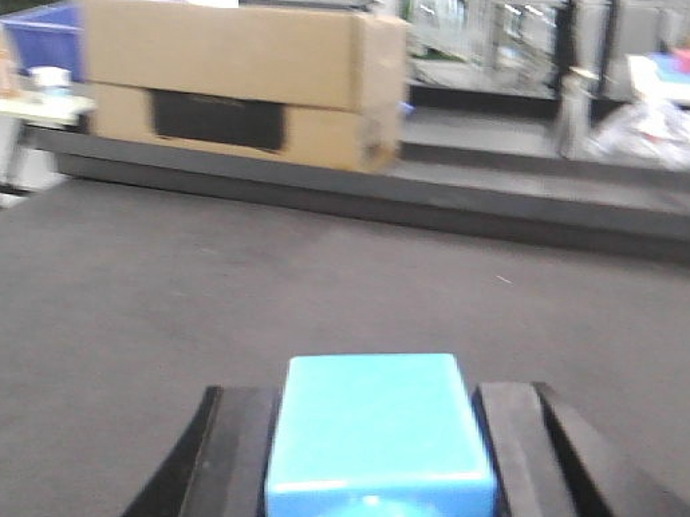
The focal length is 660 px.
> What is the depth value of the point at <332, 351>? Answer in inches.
Its depth is about 27.7 in.
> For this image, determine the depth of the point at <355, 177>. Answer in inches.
The camera is 37.9 in from the point at <355, 177>.
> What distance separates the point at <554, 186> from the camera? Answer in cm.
About 104.5 cm from the camera.
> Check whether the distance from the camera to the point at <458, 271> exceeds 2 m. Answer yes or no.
no
